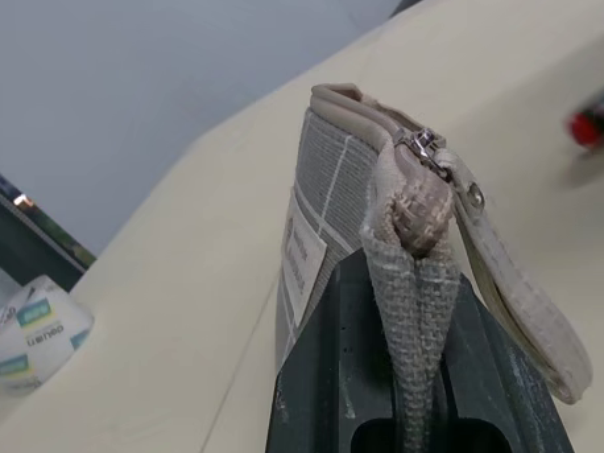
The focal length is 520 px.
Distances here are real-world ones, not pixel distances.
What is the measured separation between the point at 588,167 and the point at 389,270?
19.5cm

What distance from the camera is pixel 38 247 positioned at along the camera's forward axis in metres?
0.880

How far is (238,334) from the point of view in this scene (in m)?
0.308

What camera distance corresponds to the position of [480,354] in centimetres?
6.4

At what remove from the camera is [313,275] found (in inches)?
6.51

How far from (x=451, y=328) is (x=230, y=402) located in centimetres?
21.5

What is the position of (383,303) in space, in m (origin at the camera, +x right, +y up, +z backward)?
(0.010, -0.010, -0.065)

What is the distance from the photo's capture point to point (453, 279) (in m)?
0.066

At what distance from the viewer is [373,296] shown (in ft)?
0.236

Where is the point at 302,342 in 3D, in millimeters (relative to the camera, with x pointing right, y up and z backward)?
(0, -16, -70)

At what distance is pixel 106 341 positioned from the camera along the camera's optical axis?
1.447 ft

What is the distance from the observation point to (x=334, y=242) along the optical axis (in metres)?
0.148

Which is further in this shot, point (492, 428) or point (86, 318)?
point (86, 318)

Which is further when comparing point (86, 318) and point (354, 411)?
point (86, 318)

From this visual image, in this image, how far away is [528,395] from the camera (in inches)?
2.38

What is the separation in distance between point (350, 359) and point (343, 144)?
0.284ft

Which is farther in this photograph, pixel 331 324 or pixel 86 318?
pixel 86 318

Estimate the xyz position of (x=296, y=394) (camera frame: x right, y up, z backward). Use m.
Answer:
(-0.001, -0.020, -0.064)

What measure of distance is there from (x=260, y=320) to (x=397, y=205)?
0.800 feet
